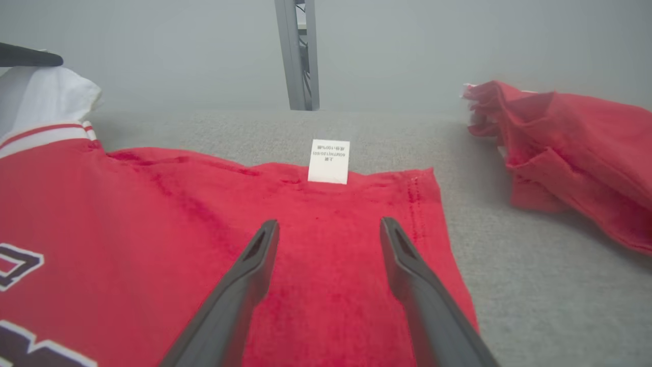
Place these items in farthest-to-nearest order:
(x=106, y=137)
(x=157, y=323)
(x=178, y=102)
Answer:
1. (x=178, y=102)
2. (x=106, y=137)
3. (x=157, y=323)

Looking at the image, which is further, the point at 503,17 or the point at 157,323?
the point at 503,17

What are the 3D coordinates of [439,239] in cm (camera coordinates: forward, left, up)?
(12.9, -5.8, -1.8)

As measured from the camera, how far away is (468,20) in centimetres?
41.8

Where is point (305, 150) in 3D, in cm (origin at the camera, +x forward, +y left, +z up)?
(20.9, 1.7, 4.5)

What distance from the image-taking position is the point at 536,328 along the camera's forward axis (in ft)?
0.330

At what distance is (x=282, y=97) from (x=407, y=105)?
0.267 m

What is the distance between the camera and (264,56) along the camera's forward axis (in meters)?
0.499

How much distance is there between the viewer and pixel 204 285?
0.113 meters

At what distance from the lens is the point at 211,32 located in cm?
48.0

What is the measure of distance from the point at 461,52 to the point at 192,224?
53.4 cm

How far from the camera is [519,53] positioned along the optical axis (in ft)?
1.430

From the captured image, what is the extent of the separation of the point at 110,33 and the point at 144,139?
46.8 cm

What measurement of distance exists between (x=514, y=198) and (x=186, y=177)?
0.668ft

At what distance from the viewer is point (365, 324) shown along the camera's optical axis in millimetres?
101

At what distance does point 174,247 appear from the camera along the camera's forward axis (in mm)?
129

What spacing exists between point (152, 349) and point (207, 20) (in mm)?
572

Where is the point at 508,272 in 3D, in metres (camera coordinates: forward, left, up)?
(0.119, -0.088, -0.033)

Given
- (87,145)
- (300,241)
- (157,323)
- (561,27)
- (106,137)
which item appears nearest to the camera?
(157,323)

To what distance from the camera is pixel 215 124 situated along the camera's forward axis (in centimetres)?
26.0

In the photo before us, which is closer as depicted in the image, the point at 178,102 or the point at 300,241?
the point at 300,241

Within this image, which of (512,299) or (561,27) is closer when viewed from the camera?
(512,299)

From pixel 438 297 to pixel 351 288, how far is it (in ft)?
0.158
